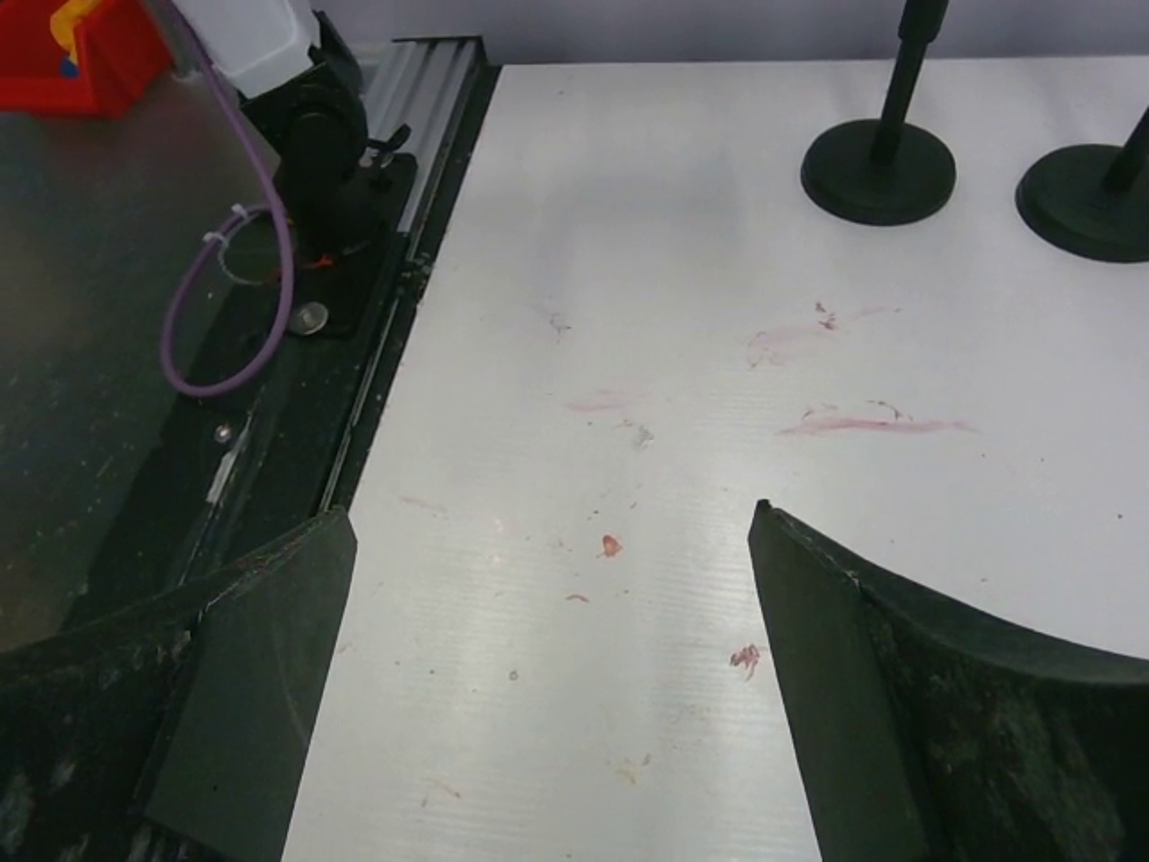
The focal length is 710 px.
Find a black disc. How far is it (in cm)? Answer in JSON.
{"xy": [848, 184], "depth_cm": 51.4}
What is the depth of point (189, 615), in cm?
9.1
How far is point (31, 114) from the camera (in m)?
0.682
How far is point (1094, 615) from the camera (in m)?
0.347
